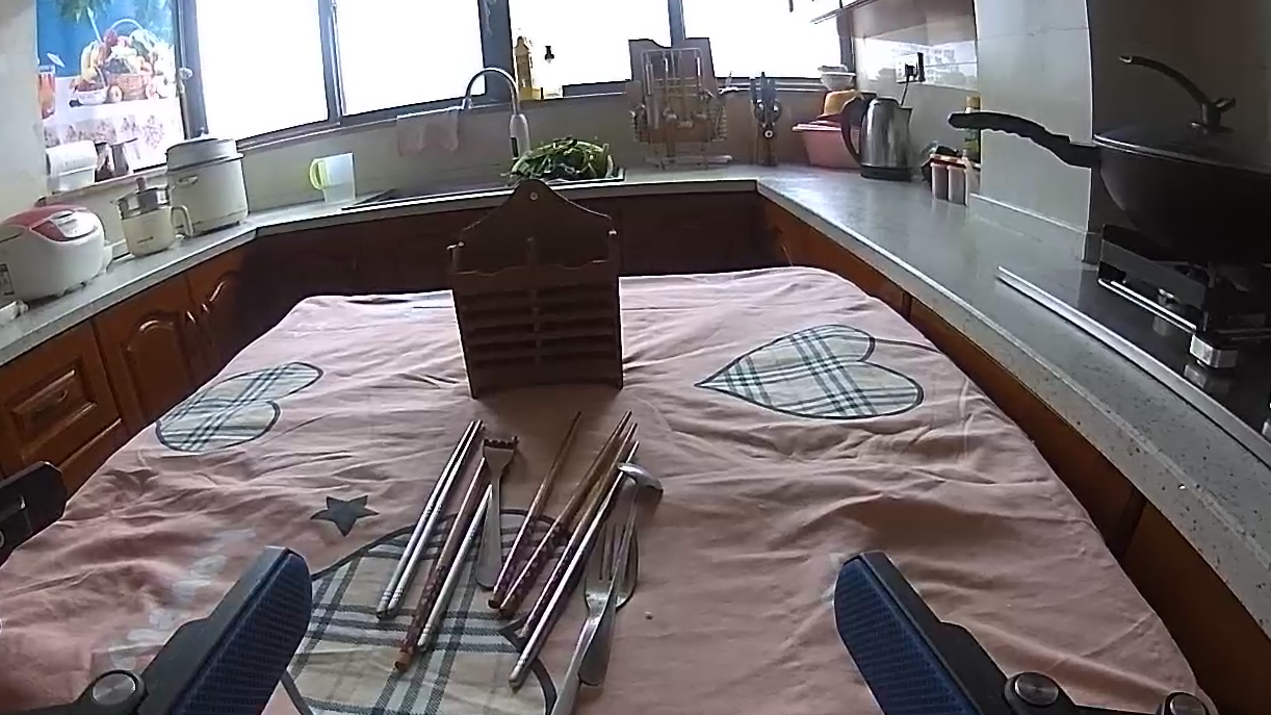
Query: Judging by the image, how wide do you think the wooden holder at column 535, row 272 is?
A. 144 mm
B. 97 mm
Result: A
Query: Which is the more faraway one, the wooden holder at column 535, row 272 or the kettle?
A. the kettle
B. the wooden holder
Result: A
